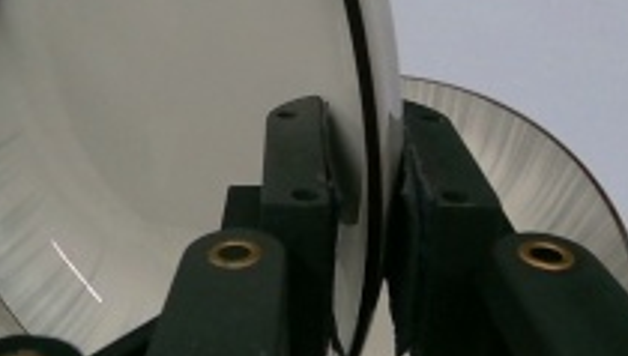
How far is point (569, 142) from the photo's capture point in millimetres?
241

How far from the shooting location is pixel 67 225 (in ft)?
0.57

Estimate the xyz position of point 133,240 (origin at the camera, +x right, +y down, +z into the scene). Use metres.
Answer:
(-0.046, 0.016, 0.166)

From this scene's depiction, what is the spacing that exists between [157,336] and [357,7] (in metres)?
0.04

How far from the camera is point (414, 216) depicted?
0.08m

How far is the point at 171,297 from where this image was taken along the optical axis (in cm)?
6.3

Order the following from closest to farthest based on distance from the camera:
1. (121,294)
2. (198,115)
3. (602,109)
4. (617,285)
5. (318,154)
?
(617,285) < (318,154) < (198,115) < (121,294) < (602,109)

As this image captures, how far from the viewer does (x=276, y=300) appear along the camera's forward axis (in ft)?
0.20

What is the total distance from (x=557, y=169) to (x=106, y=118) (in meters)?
0.12

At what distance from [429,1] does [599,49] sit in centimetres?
9.1

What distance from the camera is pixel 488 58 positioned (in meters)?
0.29

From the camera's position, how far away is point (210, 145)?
0.451 feet

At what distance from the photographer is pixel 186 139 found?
0.468 ft

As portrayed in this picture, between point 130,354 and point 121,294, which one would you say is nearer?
point 130,354

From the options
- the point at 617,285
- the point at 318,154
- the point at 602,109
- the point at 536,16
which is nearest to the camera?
the point at 617,285

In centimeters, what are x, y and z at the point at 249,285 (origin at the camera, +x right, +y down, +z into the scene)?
(-0.6, 1.0, 6.5)

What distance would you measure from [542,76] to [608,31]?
40 millimetres

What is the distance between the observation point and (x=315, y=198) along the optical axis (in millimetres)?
78

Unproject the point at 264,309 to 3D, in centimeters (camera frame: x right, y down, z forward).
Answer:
(-0.5, 1.2, 6.1)

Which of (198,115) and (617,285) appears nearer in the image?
(617,285)

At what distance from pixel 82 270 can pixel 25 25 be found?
6.7cm

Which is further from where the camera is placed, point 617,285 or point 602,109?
point 602,109
